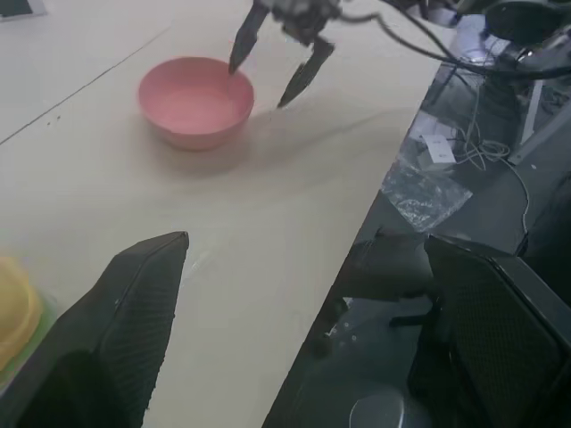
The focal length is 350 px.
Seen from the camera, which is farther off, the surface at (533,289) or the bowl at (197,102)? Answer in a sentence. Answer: Between the surface at (533,289) and the bowl at (197,102), the one lying at greater depth is the bowl at (197,102).
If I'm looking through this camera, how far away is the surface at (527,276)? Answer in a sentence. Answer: The depth of the surface at (527,276) is 7.1 cm.
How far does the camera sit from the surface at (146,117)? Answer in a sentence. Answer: The distance between the lens and the surface at (146,117) is 36.5 cm.
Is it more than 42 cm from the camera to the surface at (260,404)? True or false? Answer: False.
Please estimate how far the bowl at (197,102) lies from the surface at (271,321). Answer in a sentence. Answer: The estimated distance from the surface at (271,321) to the bowl at (197,102) is 28.4 cm.
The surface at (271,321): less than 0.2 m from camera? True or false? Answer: False.
